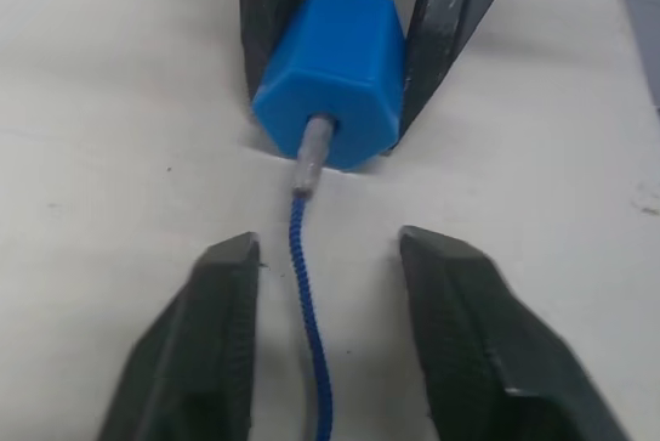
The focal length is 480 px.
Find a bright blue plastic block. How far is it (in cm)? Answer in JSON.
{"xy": [335, 66], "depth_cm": 9.3}
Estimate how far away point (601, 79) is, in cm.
13.5
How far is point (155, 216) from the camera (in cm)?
10.5
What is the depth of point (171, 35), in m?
0.132
